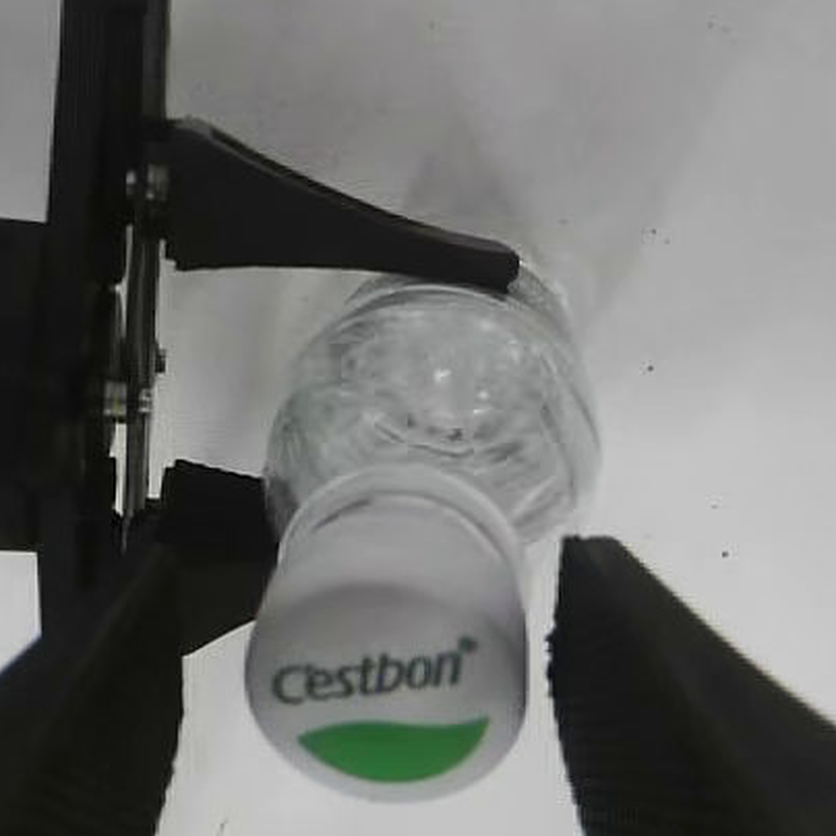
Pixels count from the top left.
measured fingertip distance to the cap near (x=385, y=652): 0.014 m
